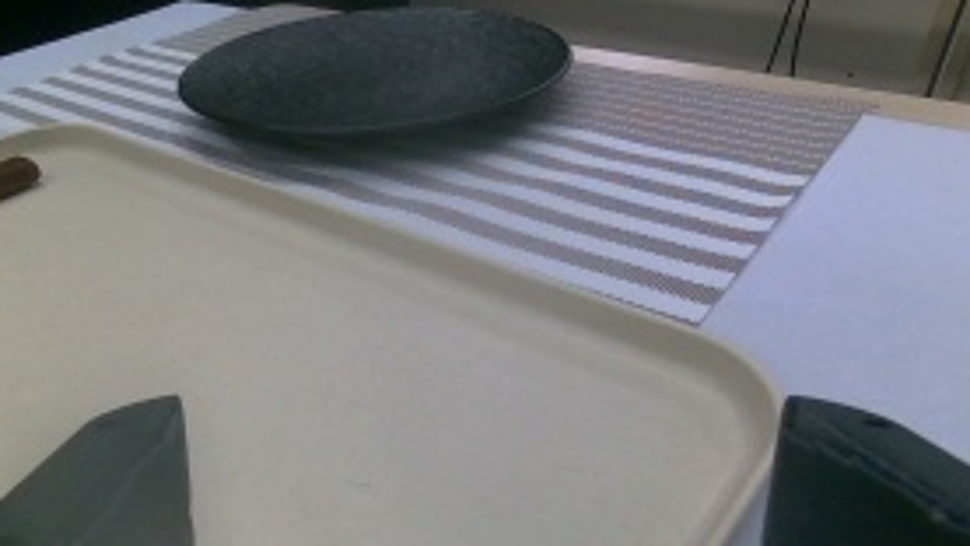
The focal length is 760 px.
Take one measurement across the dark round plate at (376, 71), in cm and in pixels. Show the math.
Actual size: about 20.0 cm
Opposite edges: (179, 90), (570, 54)
Size in the image = sqrt((570 - 179)^2 + (90 - 54)^2) = 393 px
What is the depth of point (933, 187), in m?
0.299
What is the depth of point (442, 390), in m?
0.218
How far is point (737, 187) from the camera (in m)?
0.310
